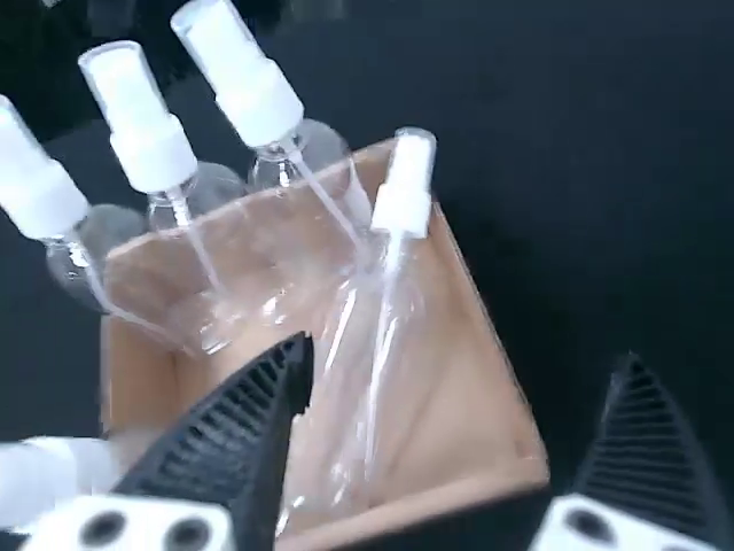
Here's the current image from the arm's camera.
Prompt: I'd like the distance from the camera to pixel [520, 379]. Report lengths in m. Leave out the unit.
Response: 0.224

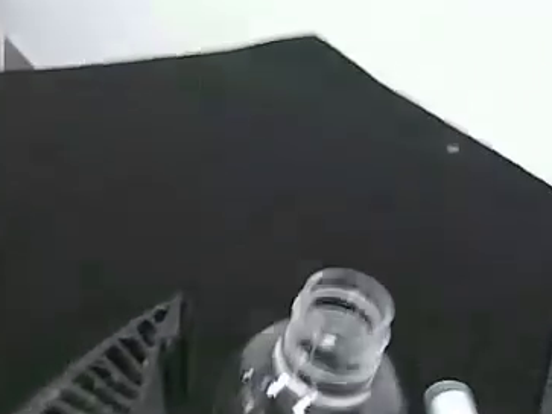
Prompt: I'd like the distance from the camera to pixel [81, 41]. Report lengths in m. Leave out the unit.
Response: 1.001

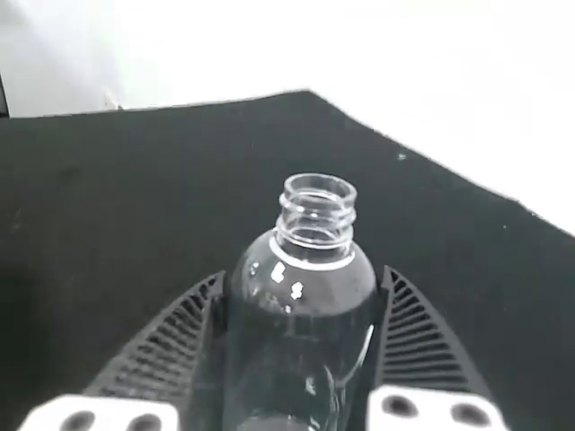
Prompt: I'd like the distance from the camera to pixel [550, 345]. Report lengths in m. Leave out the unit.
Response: 0.220

